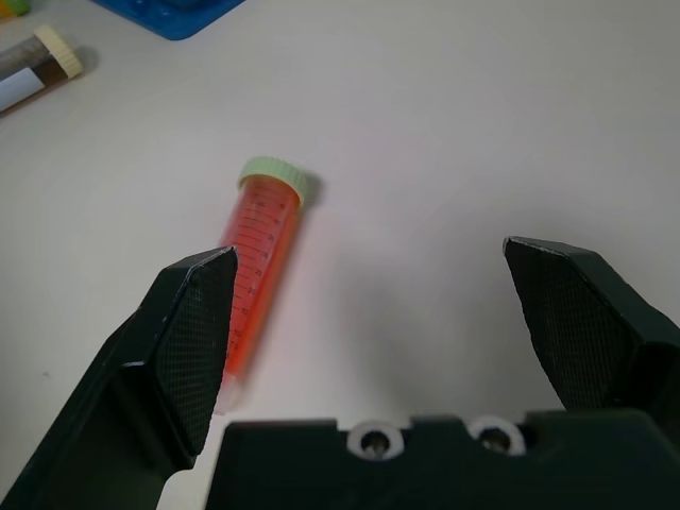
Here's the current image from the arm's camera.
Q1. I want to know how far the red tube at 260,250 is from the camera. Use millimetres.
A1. Roughly 184 mm

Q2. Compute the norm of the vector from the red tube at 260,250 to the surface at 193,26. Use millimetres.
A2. Roughly 221 mm

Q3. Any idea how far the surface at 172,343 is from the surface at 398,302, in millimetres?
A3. Roughly 119 mm

